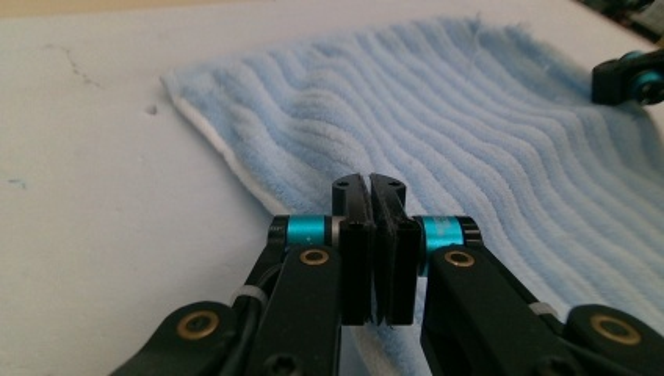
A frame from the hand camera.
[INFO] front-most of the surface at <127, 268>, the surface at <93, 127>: the surface at <127, 268>
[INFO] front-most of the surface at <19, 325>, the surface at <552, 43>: the surface at <19, 325>
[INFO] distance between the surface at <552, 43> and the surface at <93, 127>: 391 mm
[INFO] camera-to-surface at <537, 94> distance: 226 mm
